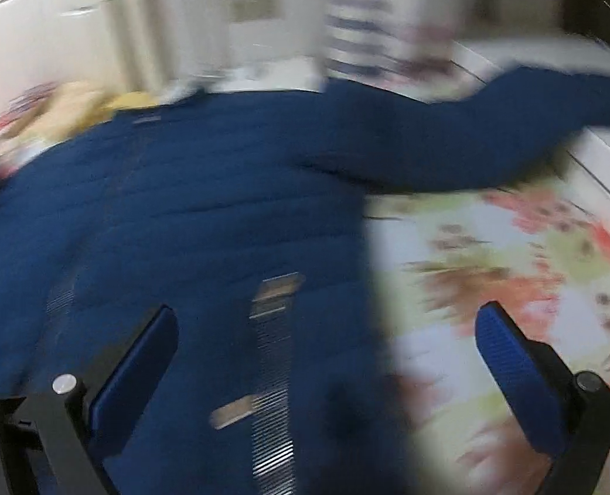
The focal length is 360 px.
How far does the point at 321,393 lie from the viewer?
0.619 feet

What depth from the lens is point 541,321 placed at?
214 mm

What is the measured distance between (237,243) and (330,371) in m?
0.125

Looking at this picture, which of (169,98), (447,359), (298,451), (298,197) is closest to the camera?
(298,451)

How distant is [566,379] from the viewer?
6.6 centimetres

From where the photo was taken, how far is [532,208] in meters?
0.293

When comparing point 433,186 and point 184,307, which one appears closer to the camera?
point 184,307

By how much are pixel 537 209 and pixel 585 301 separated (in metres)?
0.110

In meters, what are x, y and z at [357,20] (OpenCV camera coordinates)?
(0.127, -0.574, 0.778)

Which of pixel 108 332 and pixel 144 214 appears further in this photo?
pixel 144 214

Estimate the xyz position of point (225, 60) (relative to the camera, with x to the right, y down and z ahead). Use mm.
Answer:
(-285, -640, 1112)

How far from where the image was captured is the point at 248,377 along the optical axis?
20.1cm

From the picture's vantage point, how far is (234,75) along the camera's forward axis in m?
1.067

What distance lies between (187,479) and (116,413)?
121mm

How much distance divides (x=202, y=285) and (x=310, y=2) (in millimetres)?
1121

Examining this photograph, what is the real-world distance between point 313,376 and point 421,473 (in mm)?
85

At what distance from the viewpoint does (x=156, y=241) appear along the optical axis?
0.936 feet

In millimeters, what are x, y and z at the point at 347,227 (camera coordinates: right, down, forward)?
(32, -15, 270)

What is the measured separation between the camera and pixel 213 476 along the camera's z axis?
0.159m

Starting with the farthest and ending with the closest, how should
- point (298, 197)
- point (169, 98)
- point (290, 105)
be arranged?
point (169, 98), point (290, 105), point (298, 197)

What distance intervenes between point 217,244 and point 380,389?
0.160 metres

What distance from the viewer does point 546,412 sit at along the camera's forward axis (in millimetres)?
63

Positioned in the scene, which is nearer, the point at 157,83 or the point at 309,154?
the point at 309,154
